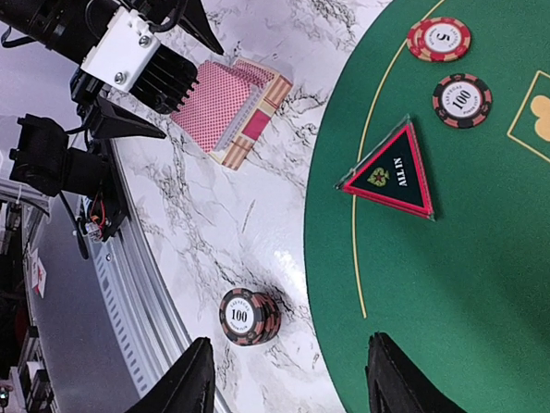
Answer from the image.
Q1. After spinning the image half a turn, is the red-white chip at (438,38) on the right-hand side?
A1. no

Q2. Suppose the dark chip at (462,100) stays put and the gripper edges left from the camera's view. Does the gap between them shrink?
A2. no

